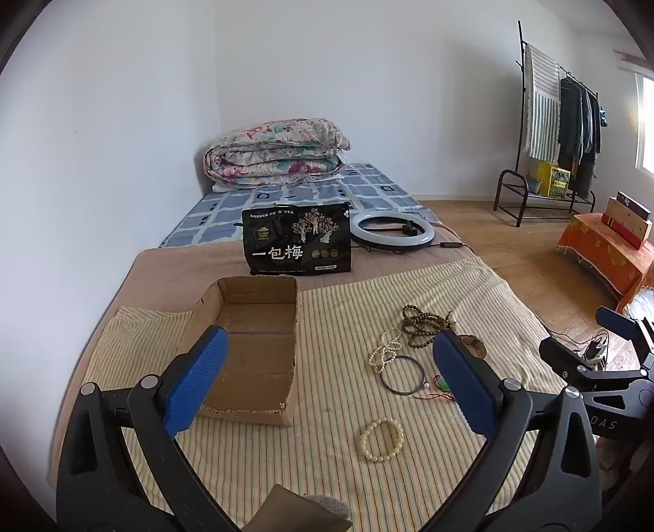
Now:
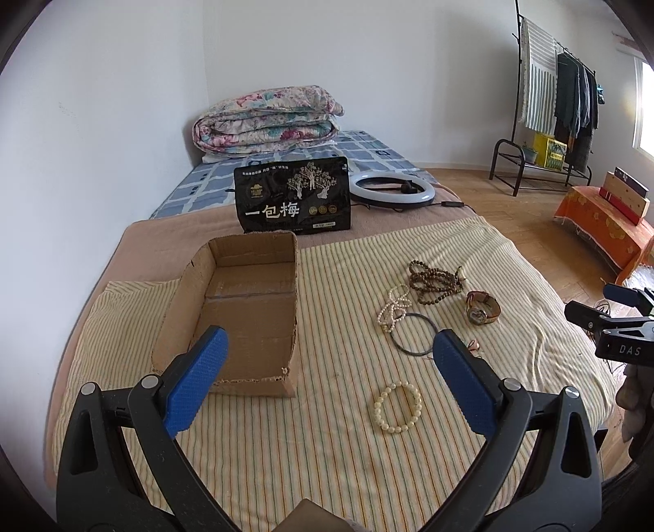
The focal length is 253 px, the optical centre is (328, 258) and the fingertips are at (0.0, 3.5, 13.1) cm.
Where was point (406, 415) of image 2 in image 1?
[388, 447]
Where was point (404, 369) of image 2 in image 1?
[389, 407]
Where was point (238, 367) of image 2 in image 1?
[241, 397]
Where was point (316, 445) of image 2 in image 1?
[307, 468]
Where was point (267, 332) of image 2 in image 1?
[269, 368]
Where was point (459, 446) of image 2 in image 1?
[435, 476]
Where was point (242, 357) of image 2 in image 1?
[245, 388]
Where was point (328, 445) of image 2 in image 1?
[317, 470]
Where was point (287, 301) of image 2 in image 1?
[288, 341]
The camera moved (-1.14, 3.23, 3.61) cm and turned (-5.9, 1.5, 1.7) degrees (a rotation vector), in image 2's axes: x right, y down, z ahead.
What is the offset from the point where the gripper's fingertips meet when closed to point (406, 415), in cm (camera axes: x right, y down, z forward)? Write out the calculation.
In image 1: (388, 447)
Lens distortion: too large to triangulate
Depth ≈ 23.5 cm
Right of the camera ≈ 8.8 cm
Down from the camera ≈ 17.8 cm
Offset = (right, down, depth) - fingertips = (8.8, 17.8, 23.5) - (0.0, 3.5, 13.1) = (8.8, 14.3, 10.4) cm
Between the fingers? no
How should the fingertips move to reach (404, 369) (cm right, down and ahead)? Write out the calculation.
In image 1: (389, 407)
Lens distortion: too large to triangulate
Depth ≈ 28.2 cm
Right of the camera ≈ 9.5 cm
Down from the camera ≈ 13.9 cm
Offset = (right, down, depth) - fingertips = (9.5, 13.9, 28.2) - (0.0, 3.5, 13.1) = (9.5, 10.4, 15.1) cm
Between the fingers? no
